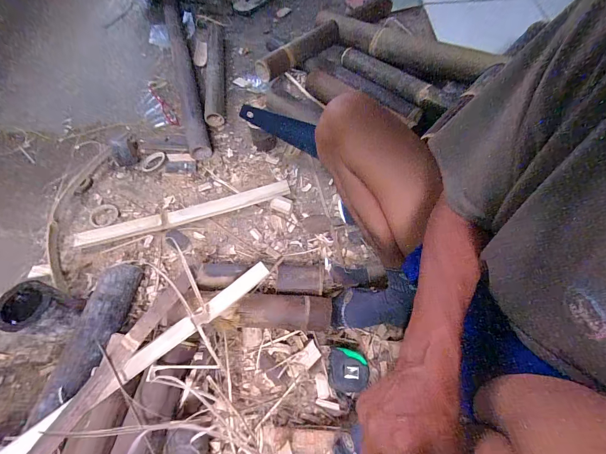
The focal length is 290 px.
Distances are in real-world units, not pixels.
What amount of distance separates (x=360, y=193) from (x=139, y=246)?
0.571 metres

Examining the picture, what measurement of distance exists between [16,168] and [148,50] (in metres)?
0.600

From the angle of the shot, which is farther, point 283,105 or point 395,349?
point 283,105

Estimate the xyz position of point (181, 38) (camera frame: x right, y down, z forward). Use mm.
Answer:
(-446, -697, 1085)

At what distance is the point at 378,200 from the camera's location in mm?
502

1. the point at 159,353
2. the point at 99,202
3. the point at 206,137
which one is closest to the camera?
the point at 159,353

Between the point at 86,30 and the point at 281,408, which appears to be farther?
the point at 86,30

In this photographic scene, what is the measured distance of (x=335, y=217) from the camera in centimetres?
76.8

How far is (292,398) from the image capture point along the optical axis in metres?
0.584

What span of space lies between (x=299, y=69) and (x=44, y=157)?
85.1 cm

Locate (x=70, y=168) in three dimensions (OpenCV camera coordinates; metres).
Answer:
(-0.691, -0.174, 0.873)

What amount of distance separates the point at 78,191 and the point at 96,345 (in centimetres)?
46.8

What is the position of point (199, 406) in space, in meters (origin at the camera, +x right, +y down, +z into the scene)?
(-0.193, 0.336, 0.550)

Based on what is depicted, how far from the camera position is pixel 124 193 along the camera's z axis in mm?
816

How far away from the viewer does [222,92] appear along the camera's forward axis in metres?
0.965

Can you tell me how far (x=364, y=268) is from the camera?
0.690 metres

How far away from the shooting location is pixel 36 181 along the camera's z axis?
0.859m

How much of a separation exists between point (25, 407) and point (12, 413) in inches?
0.79

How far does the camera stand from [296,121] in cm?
77.1

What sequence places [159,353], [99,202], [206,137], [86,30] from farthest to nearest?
[86,30] → [206,137] → [99,202] → [159,353]

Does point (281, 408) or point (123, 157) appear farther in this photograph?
point (123, 157)

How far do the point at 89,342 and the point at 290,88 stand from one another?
0.909 metres

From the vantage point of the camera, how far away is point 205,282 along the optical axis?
0.641 metres
